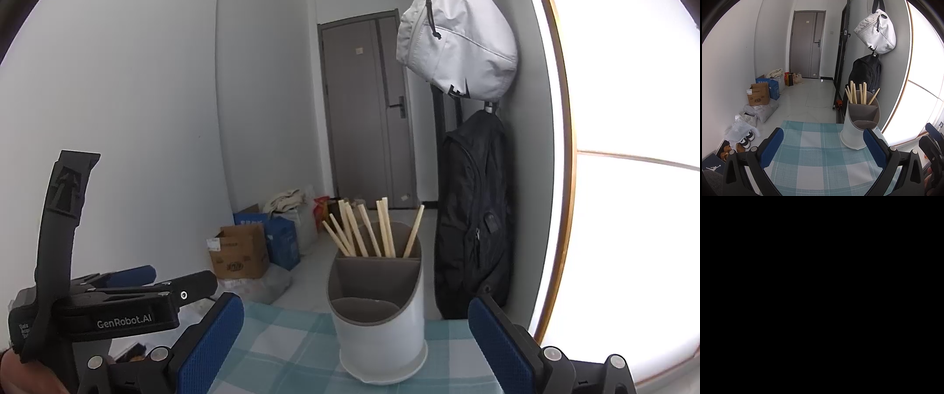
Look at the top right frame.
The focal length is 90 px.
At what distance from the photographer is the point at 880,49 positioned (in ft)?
1.220

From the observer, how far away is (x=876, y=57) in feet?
1.515

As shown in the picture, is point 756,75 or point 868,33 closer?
point 868,33

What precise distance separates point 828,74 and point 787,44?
1434 millimetres

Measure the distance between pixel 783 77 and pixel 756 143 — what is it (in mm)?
1130

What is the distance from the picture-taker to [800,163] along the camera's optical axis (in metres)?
0.226

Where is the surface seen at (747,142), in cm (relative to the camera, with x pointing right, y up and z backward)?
(-65.9, -34.2, -55.3)

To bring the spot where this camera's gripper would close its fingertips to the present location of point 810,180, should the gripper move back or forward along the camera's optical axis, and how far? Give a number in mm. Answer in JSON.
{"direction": "forward", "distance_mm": 53}

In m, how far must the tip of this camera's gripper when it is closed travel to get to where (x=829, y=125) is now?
0.270

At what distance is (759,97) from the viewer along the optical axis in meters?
0.899

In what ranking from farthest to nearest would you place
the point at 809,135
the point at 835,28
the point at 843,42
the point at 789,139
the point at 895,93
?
the point at 835,28 → the point at 843,42 → the point at 895,93 → the point at 809,135 → the point at 789,139

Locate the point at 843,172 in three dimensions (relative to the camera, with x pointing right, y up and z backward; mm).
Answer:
(61, -203, -210)

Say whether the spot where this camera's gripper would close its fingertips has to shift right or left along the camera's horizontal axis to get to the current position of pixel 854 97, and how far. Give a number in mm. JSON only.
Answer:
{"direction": "right", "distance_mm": 103}

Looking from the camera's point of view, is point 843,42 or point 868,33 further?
point 843,42

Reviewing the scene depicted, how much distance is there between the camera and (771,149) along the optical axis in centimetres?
7.2

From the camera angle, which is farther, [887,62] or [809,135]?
[887,62]

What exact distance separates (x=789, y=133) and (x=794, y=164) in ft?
0.436

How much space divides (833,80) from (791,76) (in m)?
1.125

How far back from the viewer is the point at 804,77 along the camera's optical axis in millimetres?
2476

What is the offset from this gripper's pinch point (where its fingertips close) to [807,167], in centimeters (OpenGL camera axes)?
(-4.4, -15.1, -8.9)

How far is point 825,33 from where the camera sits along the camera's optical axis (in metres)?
1.890

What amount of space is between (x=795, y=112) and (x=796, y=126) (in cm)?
81.3

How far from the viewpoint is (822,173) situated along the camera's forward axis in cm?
20.7

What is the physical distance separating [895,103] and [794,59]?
8.227 ft

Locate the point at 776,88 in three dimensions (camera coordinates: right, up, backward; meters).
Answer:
(-0.696, 0.214, -1.278)

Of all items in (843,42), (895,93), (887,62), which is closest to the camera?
(895,93)

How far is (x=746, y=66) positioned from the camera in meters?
0.771
